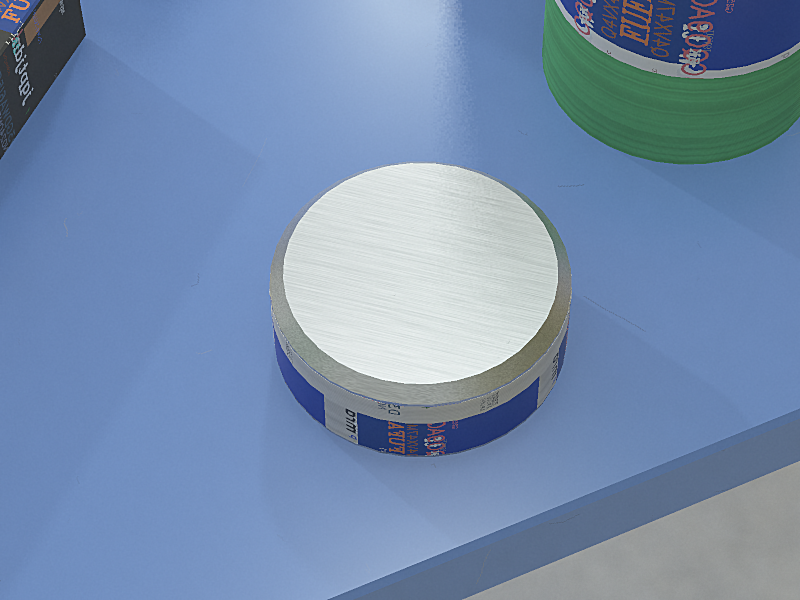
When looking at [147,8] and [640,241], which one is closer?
[640,241]

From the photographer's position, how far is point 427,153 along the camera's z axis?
0.679 metres

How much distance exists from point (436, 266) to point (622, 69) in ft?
0.299

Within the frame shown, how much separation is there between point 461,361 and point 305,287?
5.0 cm

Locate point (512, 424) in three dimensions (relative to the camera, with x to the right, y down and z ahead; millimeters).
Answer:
(32, 35, 611)

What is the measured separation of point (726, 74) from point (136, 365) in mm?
193

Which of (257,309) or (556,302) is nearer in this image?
(556,302)

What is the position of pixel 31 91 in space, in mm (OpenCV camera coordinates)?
(-116, -65, 683)

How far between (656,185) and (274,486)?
6.16 inches

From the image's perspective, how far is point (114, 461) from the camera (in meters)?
0.614

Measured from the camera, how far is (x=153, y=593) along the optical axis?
0.589 metres

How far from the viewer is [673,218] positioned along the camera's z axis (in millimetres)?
663

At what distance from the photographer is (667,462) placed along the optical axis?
2.009 ft

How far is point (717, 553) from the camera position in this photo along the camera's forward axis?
153.0cm

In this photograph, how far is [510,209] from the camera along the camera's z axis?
62.1 cm

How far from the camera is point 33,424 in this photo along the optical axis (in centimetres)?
62.1

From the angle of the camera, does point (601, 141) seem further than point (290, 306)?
Yes

